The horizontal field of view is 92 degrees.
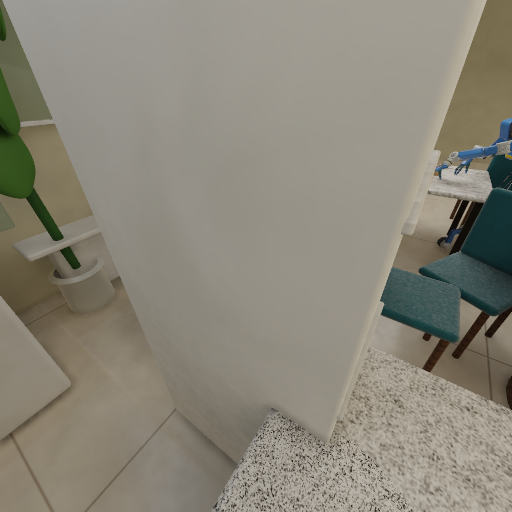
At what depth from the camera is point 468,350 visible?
171.6 centimetres

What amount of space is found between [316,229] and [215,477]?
4.657ft

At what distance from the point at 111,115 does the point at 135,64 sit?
0.431 feet

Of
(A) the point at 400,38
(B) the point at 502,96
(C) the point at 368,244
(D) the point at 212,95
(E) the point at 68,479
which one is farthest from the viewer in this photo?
(B) the point at 502,96

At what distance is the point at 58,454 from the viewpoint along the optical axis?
4.191 ft

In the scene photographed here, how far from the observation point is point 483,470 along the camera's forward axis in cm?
55.1

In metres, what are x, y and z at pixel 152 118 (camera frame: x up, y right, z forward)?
(0.225, -0.169, 0.405)

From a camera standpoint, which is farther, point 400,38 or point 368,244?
point 368,244

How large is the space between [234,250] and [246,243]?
0.037m

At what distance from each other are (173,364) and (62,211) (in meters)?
1.912

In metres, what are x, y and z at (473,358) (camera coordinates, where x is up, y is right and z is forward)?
(-0.689, 1.462, 1.666)

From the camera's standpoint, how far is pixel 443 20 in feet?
0.598

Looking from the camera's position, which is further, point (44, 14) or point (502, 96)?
point (502, 96)

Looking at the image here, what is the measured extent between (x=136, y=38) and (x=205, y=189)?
0.221 m

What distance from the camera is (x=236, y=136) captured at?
33.1cm

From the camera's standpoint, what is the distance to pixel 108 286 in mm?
2169

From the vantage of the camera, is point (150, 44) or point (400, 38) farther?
point (150, 44)

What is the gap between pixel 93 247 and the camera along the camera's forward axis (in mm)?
2084

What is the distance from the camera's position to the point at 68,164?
6.769 ft

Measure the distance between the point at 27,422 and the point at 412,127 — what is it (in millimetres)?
2140

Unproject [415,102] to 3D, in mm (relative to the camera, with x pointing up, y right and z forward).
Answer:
(132, 137, 213)

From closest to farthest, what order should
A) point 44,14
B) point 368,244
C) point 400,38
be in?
point 400,38
point 368,244
point 44,14

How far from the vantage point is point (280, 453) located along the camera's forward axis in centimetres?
58.5
